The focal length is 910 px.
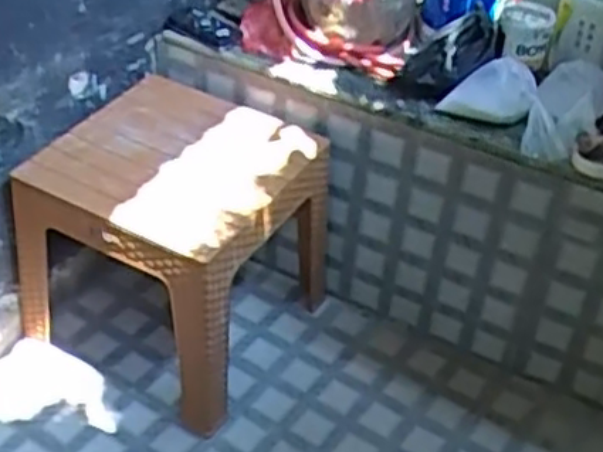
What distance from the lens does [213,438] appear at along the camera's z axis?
1812 mm

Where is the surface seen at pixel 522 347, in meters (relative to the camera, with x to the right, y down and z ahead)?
(0.474, 0.262, 1.952)

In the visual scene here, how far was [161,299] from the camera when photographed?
1996 mm

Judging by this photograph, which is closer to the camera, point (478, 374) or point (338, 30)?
point (338, 30)

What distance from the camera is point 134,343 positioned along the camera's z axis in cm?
198.1

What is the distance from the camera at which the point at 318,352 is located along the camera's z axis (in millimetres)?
2028

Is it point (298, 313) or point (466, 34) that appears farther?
point (298, 313)

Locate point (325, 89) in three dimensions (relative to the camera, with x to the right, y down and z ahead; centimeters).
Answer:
(4.9, -28.1, 188.6)

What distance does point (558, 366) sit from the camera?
76.50 inches

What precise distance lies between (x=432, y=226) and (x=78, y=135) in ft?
2.417

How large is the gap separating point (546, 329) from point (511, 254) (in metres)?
0.194

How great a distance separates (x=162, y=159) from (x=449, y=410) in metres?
0.800

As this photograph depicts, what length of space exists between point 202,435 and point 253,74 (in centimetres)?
74.2

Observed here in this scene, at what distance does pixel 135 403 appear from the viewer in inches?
72.76

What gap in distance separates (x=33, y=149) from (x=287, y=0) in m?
0.584

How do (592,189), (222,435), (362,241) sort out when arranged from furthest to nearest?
(362,241), (222,435), (592,189)

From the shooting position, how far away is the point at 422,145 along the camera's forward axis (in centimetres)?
175.9

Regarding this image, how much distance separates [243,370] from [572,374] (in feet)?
2.294

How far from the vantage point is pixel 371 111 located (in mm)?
1752

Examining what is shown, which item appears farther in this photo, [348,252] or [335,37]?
[348,252]

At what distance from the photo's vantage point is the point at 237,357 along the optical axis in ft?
6.453

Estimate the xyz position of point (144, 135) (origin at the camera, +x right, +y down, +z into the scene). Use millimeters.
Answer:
(-310, -179, 1780)

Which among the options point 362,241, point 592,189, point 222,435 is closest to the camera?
point 592,189
